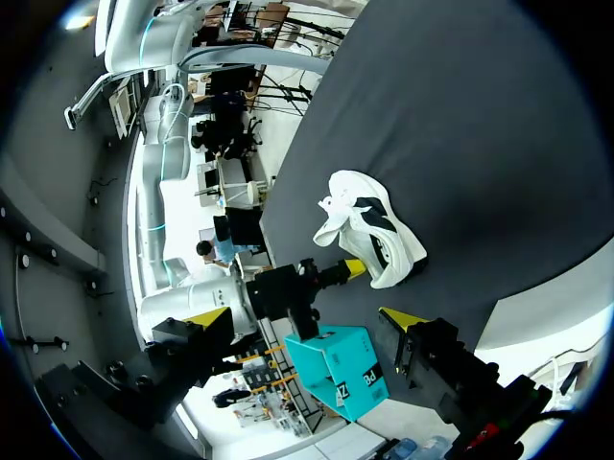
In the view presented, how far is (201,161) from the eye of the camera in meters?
3.817

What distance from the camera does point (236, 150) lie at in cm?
338.0

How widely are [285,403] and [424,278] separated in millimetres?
3284

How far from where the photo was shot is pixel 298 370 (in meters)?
0.768

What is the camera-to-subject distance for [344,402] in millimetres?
419

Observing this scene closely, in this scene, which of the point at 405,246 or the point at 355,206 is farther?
the point at 355,206

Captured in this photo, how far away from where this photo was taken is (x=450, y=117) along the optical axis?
0.743 ft

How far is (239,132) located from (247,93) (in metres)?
2.303

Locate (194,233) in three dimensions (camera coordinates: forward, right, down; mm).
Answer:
(3198, -1960, -23)

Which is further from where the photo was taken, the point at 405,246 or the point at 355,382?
the point at 355,382

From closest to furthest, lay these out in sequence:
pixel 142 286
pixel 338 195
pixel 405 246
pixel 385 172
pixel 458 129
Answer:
pixel 458 129, pixel 405 246, pixel 385 172, pixel 338 195, pixel 142 286

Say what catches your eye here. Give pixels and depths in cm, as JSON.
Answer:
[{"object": "far-off shoe", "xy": [369, 230], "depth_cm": 35.0}]

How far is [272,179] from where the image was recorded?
9.819 ft

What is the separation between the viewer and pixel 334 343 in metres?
0.497

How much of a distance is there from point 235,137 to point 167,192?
1.723 m

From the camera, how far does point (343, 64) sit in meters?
0.378

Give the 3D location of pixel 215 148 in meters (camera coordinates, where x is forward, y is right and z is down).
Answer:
(3.049, -1.566, -1.508)

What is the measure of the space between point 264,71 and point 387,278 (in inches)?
49.45
